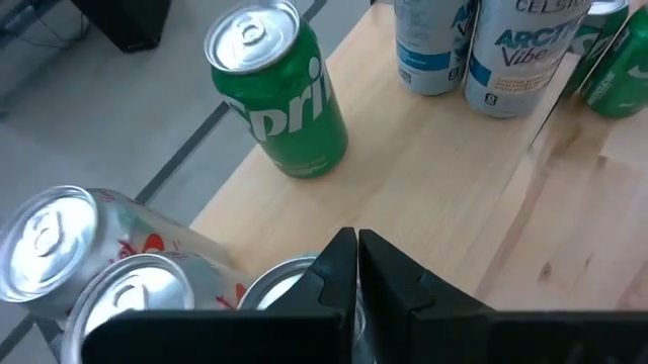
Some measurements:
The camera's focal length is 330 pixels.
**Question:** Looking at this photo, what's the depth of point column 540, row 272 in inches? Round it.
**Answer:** 13 inches.

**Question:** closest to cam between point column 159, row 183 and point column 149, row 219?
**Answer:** Point column 149, row 219.

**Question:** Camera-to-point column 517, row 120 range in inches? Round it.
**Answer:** 10 inches.

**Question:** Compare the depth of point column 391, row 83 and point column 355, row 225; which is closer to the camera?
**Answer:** Point column 355, row 225.

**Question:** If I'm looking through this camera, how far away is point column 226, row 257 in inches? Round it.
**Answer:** 10 inches.

